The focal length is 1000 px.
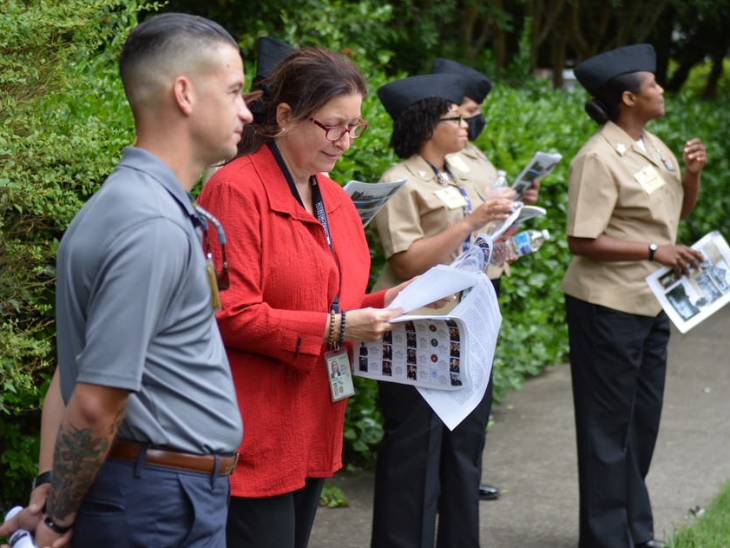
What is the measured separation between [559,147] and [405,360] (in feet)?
17.0

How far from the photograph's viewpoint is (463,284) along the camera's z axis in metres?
2.94

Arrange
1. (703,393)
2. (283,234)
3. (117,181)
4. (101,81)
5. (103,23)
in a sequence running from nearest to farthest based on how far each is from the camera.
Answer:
(117,181)
(283,234)
(101,81)
(103,23)
(703,393)

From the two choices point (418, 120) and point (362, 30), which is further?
point (362, 30)

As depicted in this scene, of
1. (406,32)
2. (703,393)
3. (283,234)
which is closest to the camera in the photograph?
(283,234)

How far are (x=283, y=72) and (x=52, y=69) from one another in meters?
0.98

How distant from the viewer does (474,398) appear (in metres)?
3.11

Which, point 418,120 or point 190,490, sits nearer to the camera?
point 190,490

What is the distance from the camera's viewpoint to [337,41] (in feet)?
24.5

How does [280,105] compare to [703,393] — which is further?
[703,393]

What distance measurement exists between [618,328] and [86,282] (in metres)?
3.07

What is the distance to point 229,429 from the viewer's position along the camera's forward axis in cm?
215

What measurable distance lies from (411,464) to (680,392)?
427cm

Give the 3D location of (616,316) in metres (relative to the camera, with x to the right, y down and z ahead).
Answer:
(1.13, 0.19, 4.49)

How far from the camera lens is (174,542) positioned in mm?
2090

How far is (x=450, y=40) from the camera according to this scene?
41.1 ft

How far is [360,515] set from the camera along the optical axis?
527cm

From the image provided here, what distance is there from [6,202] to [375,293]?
121 cm

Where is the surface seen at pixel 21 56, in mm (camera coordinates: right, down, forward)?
(-1146, -724, 3354)

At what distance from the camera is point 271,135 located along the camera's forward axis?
293 cm

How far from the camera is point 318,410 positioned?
2970 millimetres

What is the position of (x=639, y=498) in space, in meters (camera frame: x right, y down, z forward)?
(1.30, 1.06, 4.72)

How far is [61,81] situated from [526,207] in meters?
1.94
